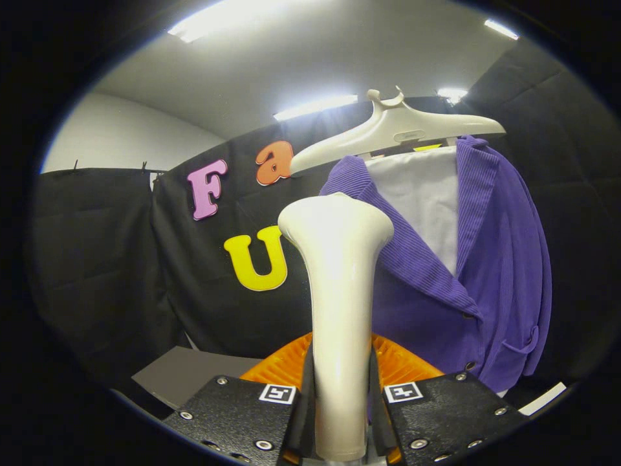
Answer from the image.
### Is the camera closer to the steamer seen at (339, 310) than to the point at (396, 212)?
A. No
B. Yes
B. Yes

### Distance from the purple cardigan seen at (501, 259) to the point at (282, 284)?
A. 1510 mm
B. 860 mm
C. 2651 mm
B. 860 mm

### Farther one, the purple cardigan seen at (501, 259) or the point at (282, 284)?
A. the point at (282, 284)
B. the purple cardigan seen at (501, 259)
A. the point at (282, 284)

### How far from the steamer seen at (339, 310) is the point at (319, 187)?
A. 283 mm
B. 488 mm
C. 840 mm
C. 840 mm

### Please estimate how far the point at (405, 235) lies from the point at (396, 212).
A. 76 mm
B. 35 mm
B. 35 mm

